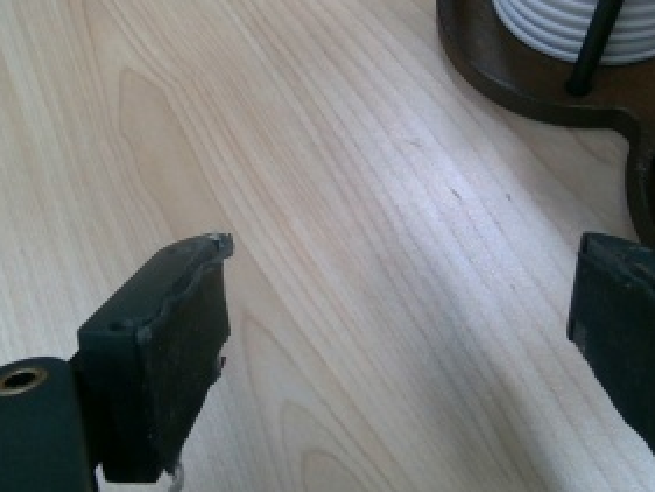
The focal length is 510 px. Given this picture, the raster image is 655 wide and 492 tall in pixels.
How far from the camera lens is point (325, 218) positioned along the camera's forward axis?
0.570 feet

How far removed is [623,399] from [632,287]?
0.020 meters

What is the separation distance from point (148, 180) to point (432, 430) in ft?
0.441

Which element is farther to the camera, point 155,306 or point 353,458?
point 353,458

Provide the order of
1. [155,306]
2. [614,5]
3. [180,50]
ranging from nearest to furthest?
[155,306], [614,5], [180,50]

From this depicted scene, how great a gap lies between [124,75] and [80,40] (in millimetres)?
35

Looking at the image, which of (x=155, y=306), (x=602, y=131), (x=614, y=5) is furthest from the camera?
(x=602, y=131)

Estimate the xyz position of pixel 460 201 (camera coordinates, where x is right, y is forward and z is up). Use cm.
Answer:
(4.5, 16.6, 1.5)

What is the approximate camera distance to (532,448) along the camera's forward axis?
135 millimetres

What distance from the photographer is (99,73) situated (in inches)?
8.71

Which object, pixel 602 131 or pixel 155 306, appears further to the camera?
pixel 602 131

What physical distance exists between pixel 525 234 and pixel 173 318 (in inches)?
4.68

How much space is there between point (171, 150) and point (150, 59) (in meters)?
0.050

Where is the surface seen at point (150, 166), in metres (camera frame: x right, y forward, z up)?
(-0.067, 0.197, 0.030)

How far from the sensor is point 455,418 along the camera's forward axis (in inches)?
5.57

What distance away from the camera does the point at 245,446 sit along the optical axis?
0.493ft

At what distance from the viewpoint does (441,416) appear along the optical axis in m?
0.142

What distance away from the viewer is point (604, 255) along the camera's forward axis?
86 millimetres

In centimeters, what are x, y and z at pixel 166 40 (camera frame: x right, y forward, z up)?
(-6.9, 22.1, 8.9)

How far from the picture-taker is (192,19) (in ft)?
0.733

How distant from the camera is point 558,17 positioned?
152mm

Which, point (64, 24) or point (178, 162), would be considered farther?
point (64, 24)

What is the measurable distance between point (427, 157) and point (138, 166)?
0.110 m
